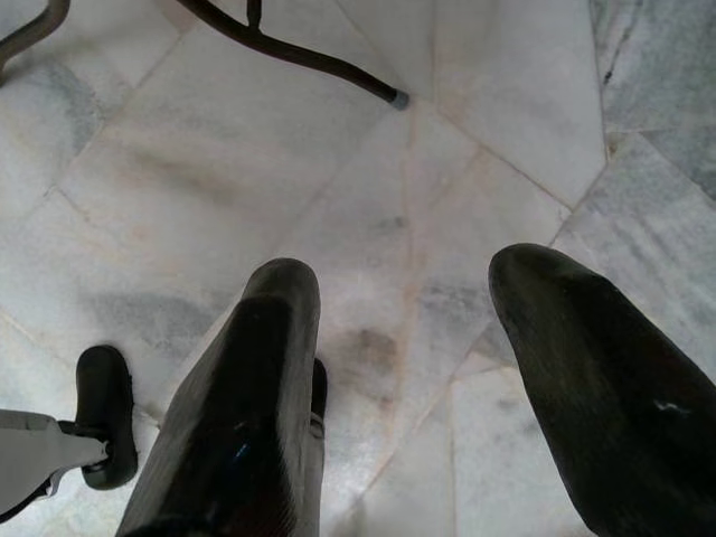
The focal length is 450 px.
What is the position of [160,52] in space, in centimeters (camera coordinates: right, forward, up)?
(-29.9, 68.3, 32.5)

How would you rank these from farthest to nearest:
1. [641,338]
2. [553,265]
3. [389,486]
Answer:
[389,486] → [553,265] → [641,338]

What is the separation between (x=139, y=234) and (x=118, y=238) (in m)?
0.031

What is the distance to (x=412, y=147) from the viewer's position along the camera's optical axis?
2.209ft

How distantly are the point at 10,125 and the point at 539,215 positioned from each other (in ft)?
2.622

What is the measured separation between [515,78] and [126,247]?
0.633 metres

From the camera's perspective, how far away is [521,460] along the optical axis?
25.22 inches

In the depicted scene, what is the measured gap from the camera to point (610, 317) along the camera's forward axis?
0.067 m

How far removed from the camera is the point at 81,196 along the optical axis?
2.167ft

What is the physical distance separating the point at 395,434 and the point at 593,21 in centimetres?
70.2

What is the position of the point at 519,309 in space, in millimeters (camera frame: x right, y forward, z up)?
(32, 89, -9)

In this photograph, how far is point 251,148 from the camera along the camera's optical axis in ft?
2.195

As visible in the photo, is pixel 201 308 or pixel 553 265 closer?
pixel 553 265

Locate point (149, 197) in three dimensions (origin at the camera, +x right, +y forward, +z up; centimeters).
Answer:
(-30.5, 66.1, 10.0)

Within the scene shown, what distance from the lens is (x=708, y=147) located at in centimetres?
68.8

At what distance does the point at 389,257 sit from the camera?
65.8 cm

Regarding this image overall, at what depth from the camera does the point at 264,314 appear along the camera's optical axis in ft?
0.236

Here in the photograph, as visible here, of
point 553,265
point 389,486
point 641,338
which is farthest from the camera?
point 389,486

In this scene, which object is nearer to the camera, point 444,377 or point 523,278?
point 523,278

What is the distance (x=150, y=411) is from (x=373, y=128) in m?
0.519

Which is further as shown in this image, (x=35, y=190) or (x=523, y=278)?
(x=35, y=190)

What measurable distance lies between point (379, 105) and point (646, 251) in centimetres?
45.6

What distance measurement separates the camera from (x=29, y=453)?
43.4 centimetres
